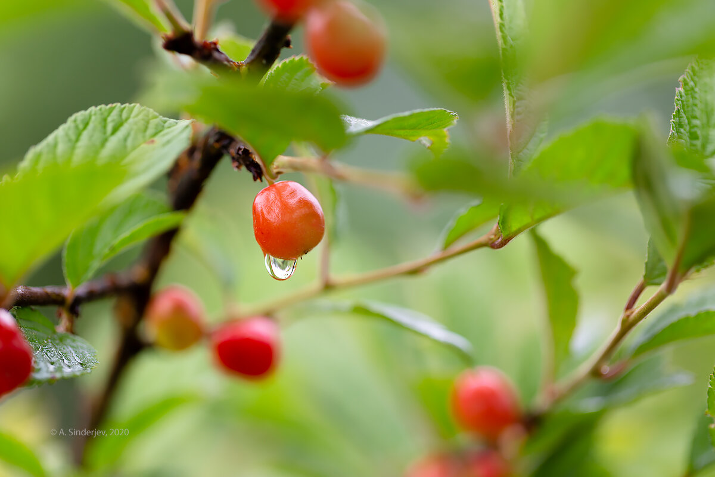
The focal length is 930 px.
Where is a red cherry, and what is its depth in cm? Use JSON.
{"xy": [287, 220], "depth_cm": 14.6}
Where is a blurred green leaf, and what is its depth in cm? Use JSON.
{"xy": [269, 117], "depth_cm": 11.4}
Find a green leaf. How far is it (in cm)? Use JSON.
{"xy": [114, 143], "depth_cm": 13.3}
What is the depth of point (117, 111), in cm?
13.7
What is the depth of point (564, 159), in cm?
12.5
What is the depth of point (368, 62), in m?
0.159
